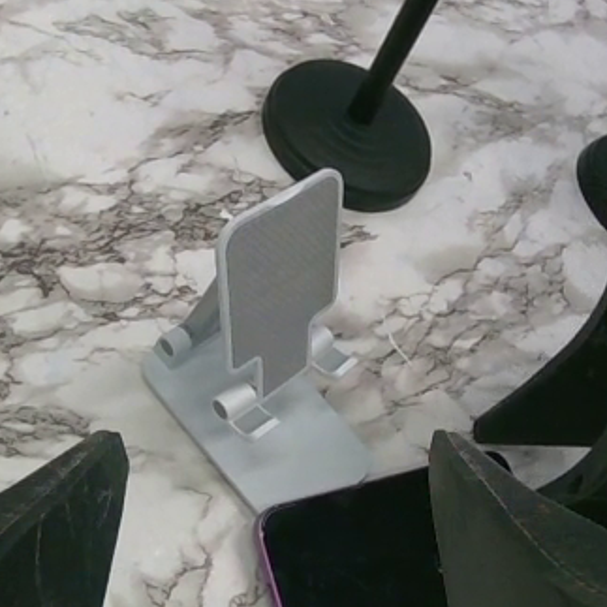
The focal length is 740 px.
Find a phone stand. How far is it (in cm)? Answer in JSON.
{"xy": [269, 288], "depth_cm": 27.9}
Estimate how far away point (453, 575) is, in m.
0.125
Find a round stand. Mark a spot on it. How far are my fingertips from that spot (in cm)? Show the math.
Where the fingertips would meet: at (277, 448), depth ≈ 14.9 cm
Round stand: at (382, 156), depth ≈ 45.1 cm
Forward = object depth − fingertip depth = 45.1 − 14.9 = 30.2 cm
Right of the fingertips ≈ 5.1 cm
Down from the fingertips ≈ -14.0 cm
Total distance = √(forward² + right² + down²) = √(30.2² + 5.1² + (-14.0)²) = 33.7 cm
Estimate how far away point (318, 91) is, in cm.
45.3
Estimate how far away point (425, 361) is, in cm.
41.4
